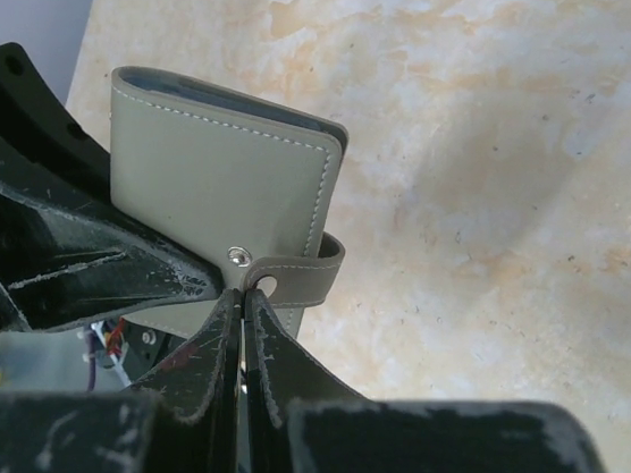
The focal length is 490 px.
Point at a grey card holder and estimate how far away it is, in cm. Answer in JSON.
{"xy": [226, 160], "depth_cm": 14.7}
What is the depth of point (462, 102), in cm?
26.2
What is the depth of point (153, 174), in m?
0.159
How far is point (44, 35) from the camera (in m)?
0.618
